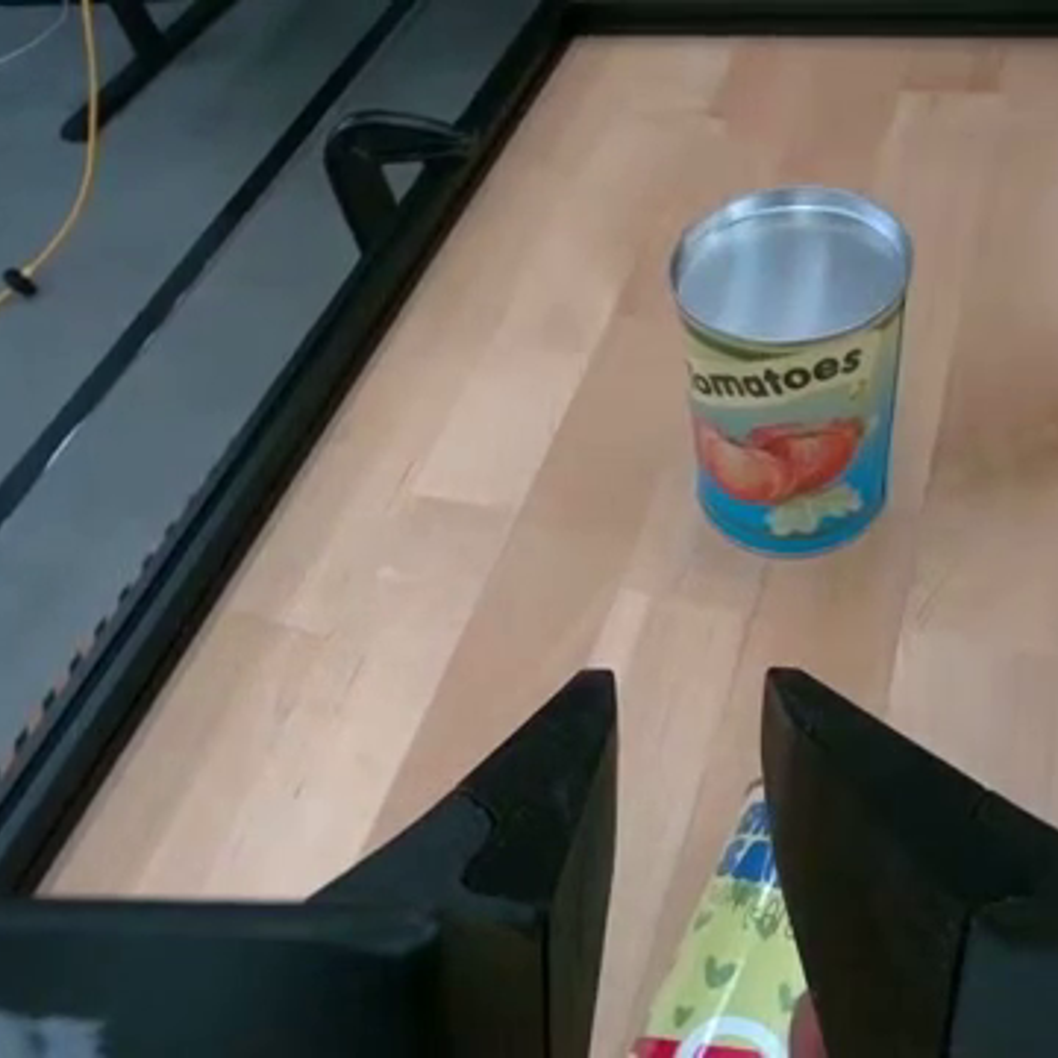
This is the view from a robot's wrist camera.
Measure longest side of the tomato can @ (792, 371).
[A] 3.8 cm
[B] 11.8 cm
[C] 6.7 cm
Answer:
[B]
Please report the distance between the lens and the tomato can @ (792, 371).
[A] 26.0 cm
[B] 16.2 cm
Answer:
[A]
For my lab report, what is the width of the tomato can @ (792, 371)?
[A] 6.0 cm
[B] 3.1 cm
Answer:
[A]
